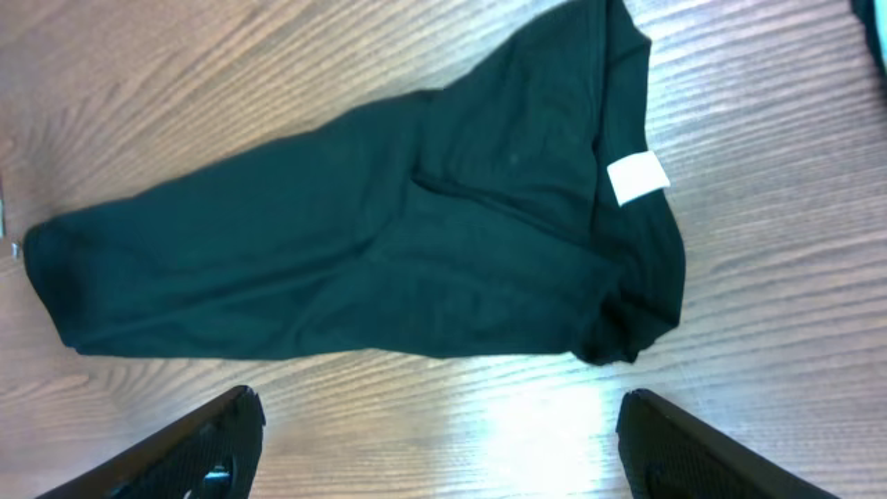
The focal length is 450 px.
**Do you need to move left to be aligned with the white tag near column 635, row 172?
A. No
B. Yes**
A

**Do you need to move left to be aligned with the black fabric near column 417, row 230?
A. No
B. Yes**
B

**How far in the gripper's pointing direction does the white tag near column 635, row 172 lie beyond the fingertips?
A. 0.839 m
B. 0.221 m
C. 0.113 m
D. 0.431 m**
B

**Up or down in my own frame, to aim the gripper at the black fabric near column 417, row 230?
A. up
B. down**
B

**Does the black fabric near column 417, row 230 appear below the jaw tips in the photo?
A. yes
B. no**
B

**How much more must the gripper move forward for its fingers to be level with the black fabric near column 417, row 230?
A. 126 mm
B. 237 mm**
B

